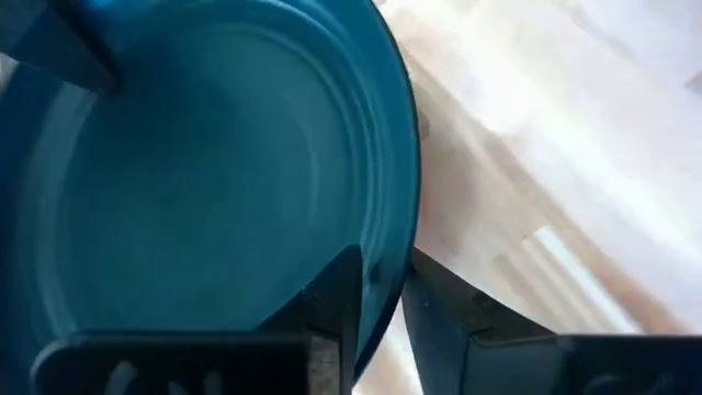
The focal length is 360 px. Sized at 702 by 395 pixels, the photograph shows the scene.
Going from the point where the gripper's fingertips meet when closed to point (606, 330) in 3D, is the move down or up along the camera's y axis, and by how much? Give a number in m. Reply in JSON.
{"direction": "down", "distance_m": 0.050}

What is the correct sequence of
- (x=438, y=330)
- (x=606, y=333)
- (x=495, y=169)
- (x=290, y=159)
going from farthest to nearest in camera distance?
(x=495, y=169), (x=606, y=333), (x=290, y=159), (x=438, y=330)

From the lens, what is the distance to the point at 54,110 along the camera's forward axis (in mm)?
169

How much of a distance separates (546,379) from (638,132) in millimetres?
207

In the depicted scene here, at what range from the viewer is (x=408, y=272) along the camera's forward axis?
3.58 inches

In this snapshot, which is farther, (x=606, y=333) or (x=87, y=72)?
(x=606, y=333)

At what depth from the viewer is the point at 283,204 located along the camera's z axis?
0.143 metres

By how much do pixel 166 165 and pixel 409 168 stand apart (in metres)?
0.121

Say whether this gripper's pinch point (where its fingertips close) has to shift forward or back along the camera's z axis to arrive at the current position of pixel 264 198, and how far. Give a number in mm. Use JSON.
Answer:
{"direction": "forward", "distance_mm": 37}

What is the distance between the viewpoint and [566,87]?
21.1cm

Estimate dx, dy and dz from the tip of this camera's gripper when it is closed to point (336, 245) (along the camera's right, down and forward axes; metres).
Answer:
(-0.016, -0.003, 0.019)

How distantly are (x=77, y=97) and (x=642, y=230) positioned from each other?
0.293 m

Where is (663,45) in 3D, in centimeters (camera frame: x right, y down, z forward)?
(16.5, -8.3, 18.8)

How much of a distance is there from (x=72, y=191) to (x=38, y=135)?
0.031 meters

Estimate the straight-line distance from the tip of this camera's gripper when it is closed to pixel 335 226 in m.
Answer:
0.028

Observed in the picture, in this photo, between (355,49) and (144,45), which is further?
(144,45)

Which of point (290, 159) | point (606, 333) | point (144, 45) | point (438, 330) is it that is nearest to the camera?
point (438, 330)

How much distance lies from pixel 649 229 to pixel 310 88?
186 mm

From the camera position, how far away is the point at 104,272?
0.158m

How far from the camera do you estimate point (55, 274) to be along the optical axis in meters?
0.160

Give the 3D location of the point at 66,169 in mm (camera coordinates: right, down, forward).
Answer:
(-139, -15, 170)

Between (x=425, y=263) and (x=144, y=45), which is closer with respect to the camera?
(x=425, y=263)

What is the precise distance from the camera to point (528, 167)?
0.218 m

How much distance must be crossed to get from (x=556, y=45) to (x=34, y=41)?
268mm

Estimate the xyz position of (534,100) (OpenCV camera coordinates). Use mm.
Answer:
(113, -62, 219)

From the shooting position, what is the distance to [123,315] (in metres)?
0.150

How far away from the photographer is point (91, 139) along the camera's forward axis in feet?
0.561
